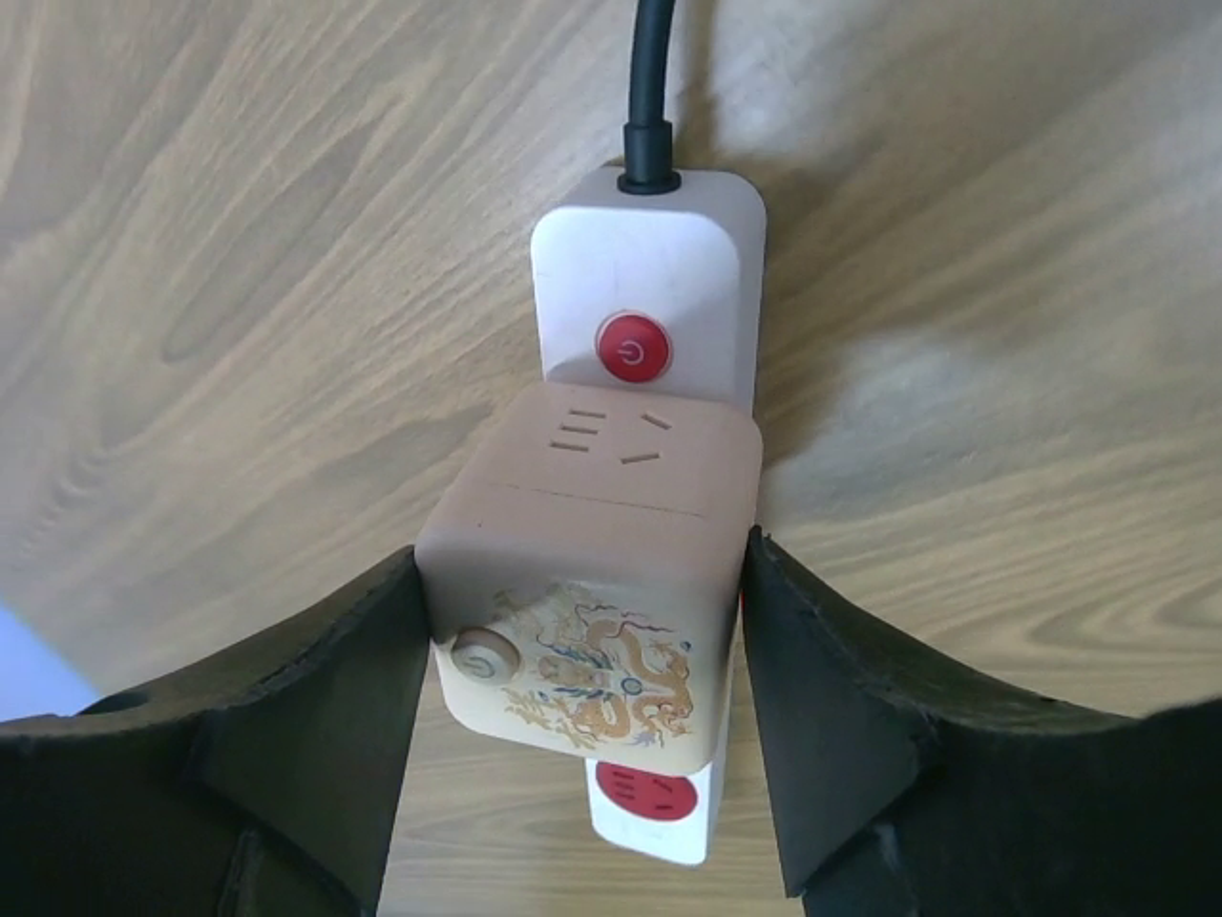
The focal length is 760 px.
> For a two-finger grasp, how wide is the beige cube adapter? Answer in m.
I'd say 0.055 m.
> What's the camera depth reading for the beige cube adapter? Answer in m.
The depth is 0.125 m.
